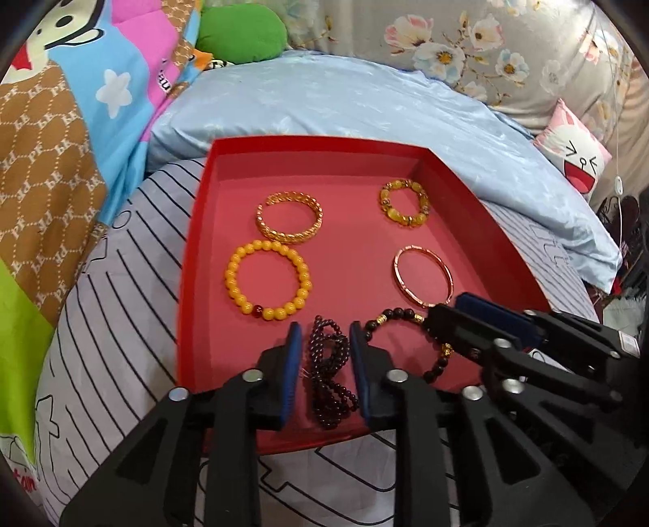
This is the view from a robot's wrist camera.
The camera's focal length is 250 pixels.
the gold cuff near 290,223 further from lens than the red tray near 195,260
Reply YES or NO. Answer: YES
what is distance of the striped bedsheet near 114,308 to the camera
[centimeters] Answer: 13.3
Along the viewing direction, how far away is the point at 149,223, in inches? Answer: 7.4
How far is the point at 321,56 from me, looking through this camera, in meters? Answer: 0.667
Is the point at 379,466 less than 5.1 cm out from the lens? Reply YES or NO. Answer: NO
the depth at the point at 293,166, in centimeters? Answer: 24.0
